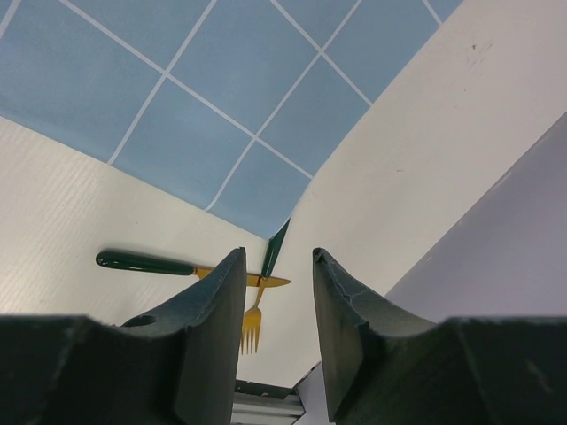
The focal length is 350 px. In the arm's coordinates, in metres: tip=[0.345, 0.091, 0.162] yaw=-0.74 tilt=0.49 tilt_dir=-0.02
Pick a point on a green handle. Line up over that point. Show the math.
Green handle: pixel (111, 258)
Going straight down, the gripper lands at: (207, 137)
Gap right in the image ~ -0.092 m
Gap up in the image ~ -0.092 m
Image right, in the arm's axes = (cos(yaw), sin(yaw)) = (cos(-0.74), sin(-0.74)) = (0.738, -0.674)
Image up, in the arm's axes = (-sin(yaw), cos(yaw)) = (0.674, 0.738)
Move = gap right * image right + gap up * image up = -0.092 * (0.738, -0.674) + (-0.092) * (0.674, 0.738) = (-0.130, -0.006) m
Goal = tip + move = (0.345, 0.091) + (-0.130, -0.006) = (0.215, 0.085) m
Distance to move = sqrt((-0.130)**2 + (-0.006)**2) = 0.130 m
Lined up before the move (within 0.02 m)? 0.130 >= 0.02, so no
